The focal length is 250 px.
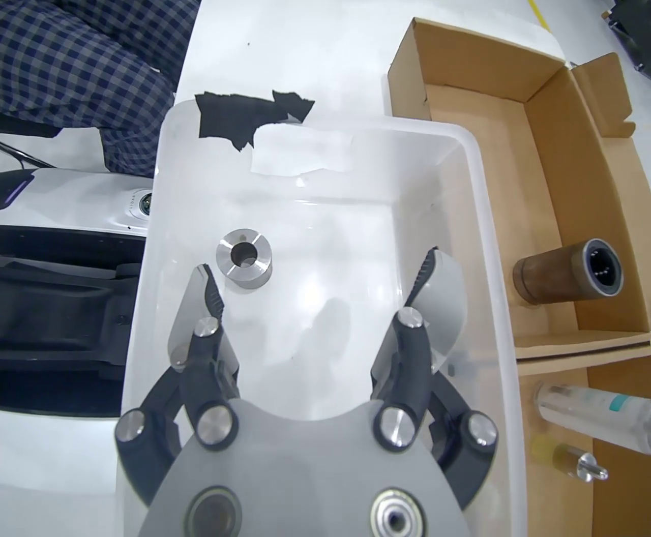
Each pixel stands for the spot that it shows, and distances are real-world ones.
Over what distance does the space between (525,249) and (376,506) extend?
0.31 m

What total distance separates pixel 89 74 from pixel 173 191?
37.6 cm

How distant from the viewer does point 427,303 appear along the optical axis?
0.09m

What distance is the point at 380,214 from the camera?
24.3 centimetres

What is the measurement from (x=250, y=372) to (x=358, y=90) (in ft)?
1.05

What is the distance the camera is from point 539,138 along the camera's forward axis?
0.29 metres

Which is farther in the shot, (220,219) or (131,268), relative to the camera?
(131,268)

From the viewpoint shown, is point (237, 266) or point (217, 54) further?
point (217, 54)

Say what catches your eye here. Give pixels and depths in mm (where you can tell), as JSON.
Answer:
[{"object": "small silver metal bushing", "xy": [244, 257], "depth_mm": 175}, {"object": "white plastic bin", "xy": [478, 173], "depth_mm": 152}, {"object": "clear tube", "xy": [590, 407]}, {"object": "dark cylindrical bearing", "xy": [567, 273], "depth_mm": 191}]

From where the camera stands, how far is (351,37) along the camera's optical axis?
0.30m

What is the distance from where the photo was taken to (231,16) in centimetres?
28.3

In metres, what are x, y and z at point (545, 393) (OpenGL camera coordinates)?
(0.223, -0.130, -0.209)

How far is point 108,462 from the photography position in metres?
0.35

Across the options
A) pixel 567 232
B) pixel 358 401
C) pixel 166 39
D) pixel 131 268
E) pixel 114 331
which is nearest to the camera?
pixel 358 401

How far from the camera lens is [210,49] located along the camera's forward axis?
0.27m

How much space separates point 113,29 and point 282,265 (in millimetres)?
514

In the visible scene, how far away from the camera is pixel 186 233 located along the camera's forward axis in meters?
0.21

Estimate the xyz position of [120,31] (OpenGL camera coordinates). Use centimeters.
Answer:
(-32.2, 37.9, -36.9)
